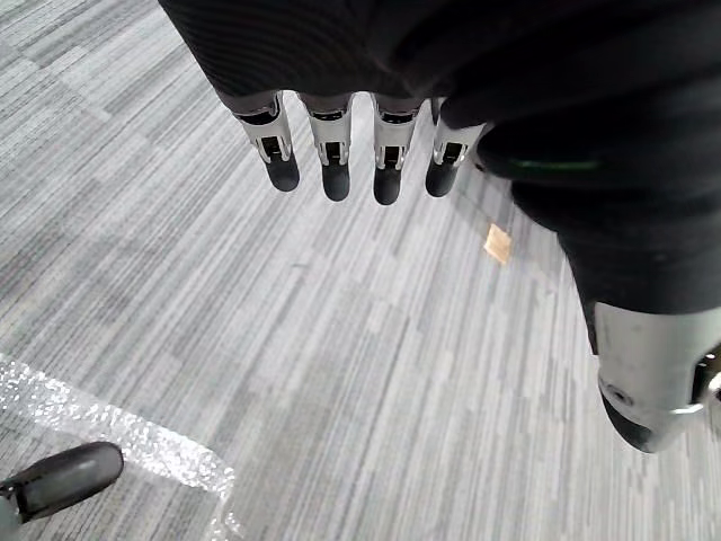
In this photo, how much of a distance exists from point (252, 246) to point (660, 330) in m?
0.626

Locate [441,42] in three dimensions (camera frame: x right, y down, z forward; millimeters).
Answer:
(12, -39, 56)

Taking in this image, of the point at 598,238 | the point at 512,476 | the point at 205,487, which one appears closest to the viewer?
the point at 598,238

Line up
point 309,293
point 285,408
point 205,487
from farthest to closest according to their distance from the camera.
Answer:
point 309,293 > point 285,408 > point 205,487

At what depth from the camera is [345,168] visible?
170 mm

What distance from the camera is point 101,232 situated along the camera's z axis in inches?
20.09

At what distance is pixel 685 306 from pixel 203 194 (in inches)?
26.32

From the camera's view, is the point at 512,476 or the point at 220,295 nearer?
the point at 220,295

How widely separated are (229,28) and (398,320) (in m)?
0.736

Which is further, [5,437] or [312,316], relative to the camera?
[312,316]

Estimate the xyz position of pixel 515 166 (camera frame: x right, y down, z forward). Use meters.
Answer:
(0.030, -0.023, 0.070)

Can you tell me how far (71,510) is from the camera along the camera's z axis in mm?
415

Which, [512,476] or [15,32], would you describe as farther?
[512,476]

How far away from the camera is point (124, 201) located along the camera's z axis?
0.539m

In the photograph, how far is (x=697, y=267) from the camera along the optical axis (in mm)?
64

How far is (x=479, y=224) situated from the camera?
3.417ft

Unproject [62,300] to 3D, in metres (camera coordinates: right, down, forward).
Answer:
(-0.415, 0.026, 0.460)

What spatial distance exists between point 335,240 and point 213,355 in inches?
12.99

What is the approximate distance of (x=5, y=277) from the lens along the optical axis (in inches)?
17.10

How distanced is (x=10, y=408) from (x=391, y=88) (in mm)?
574

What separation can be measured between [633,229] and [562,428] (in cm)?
119.8

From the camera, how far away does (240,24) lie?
0.064m

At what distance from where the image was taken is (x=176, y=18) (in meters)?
0.064
